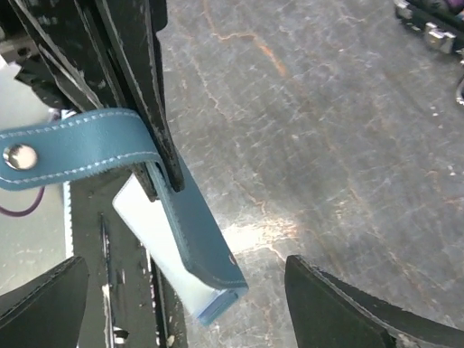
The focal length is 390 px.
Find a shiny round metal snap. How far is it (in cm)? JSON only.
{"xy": [20, 155], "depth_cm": 12.7}
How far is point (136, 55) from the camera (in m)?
0.137
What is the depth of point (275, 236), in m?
0.410
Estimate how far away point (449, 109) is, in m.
0.363
